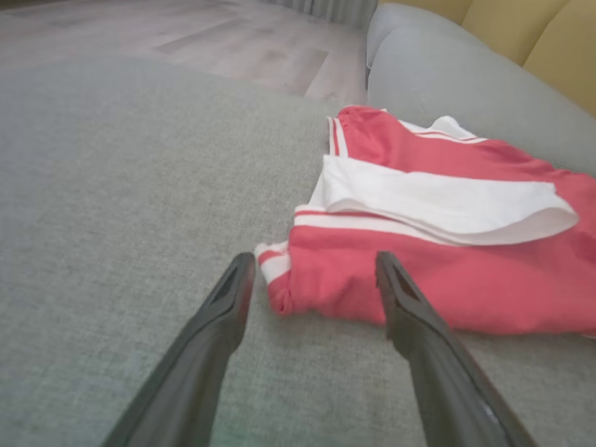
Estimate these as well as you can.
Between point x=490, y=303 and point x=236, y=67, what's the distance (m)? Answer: That's roughly 1.531 metres.
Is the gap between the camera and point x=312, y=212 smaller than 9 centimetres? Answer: no
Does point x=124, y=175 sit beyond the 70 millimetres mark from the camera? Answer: yes
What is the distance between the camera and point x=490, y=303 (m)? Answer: The camera is 0.121 metres from point x=490, y=303.
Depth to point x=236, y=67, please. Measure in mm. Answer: 1413 millimetres.
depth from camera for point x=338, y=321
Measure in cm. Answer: I'd estimate 12.1 centimetres.
